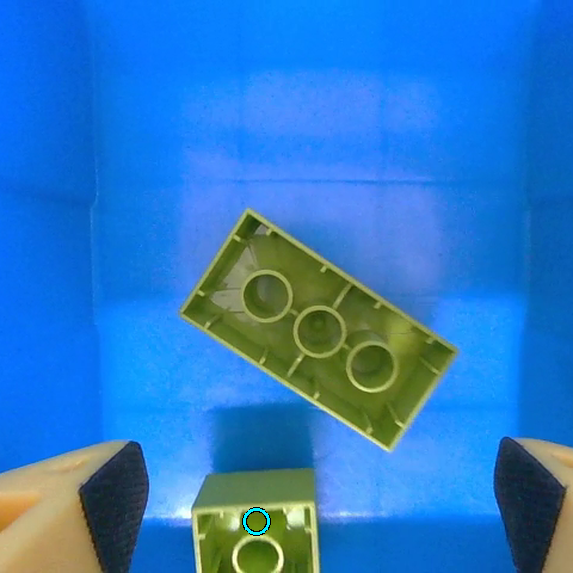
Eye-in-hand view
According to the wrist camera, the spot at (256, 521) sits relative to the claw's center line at thirty-six millimetres down.
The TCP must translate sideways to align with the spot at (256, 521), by seventeen millimetres left.
